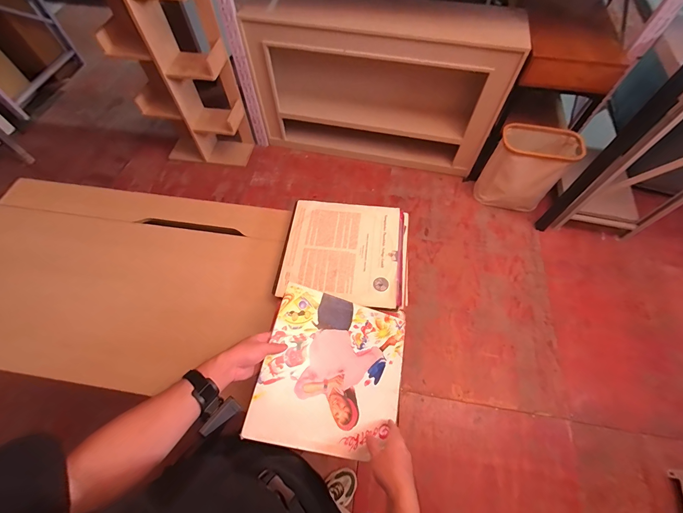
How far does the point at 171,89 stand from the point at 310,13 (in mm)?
898

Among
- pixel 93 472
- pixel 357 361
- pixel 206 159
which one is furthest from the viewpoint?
pixel 206 159

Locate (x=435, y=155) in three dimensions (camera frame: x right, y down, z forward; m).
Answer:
(0.619, -0.665, 2.046)

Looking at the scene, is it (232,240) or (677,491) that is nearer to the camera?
(232,240)

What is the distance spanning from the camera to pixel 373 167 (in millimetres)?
2139

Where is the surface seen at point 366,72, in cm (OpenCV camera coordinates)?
(14.9, -111.6, 189.0)

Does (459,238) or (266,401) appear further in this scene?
(459,238)

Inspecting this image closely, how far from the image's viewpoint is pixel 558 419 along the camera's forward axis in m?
1.367

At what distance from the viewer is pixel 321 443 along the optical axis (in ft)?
2.005

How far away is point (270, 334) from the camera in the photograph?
65.2cm

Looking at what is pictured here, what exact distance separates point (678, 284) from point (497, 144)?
120.4 cm

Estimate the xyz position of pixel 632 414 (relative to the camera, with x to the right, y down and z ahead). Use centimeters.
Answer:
(125.7, 68.2, 134.1)

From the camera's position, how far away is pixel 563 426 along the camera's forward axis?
4.447 feet

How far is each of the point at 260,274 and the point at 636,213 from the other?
78.50 inches

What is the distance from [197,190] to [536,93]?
2026mm

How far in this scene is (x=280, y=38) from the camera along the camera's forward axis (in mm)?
1757

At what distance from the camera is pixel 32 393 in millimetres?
1535

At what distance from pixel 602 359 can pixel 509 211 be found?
0.918 metres

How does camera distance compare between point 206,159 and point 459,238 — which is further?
point 206,159

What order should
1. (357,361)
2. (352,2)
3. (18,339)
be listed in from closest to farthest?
1. (357,361)
2. (18,339)
3. (352,2)

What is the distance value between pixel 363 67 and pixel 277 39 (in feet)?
1.692

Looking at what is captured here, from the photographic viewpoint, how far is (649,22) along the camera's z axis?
1296 millimetres

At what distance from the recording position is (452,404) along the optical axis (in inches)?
56.16
